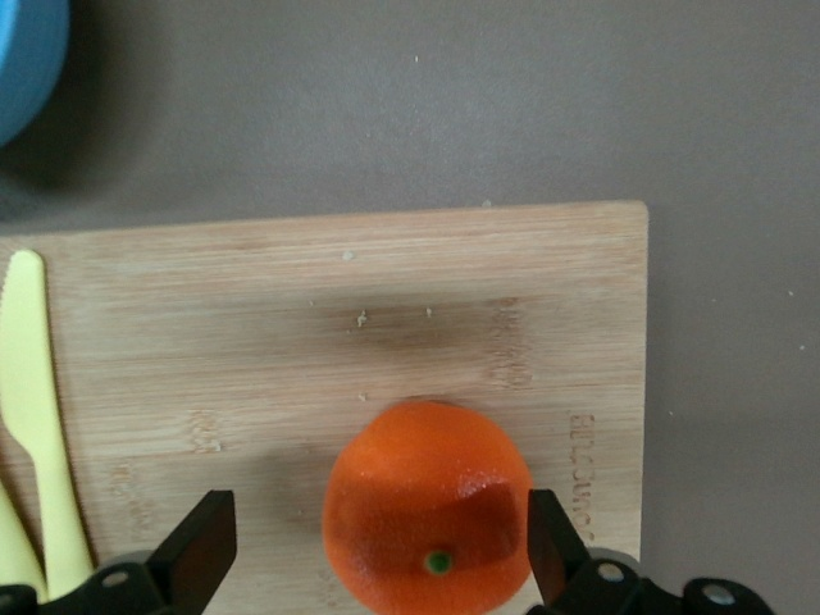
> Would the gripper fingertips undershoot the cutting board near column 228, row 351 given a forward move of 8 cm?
No.
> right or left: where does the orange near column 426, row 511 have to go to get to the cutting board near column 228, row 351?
left
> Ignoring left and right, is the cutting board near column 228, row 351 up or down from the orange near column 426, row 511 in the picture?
up
